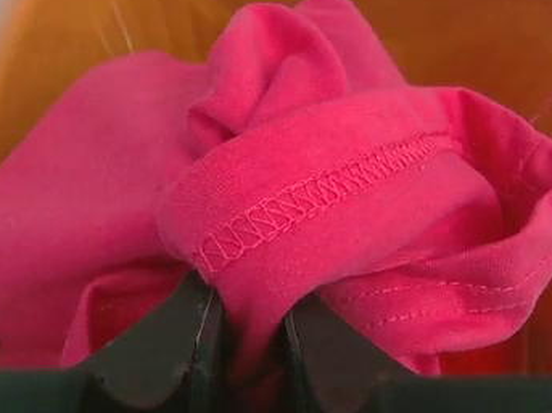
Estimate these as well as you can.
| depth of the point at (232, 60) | 13.1cm |
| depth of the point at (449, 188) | 12.2cm |
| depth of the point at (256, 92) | 13.0cm |
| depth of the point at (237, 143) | 11.1cm |
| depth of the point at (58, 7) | 29.5cm |
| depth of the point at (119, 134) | 15.8cm |
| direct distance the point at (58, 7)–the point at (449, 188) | 23.9cm |
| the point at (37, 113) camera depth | 29.0cm |
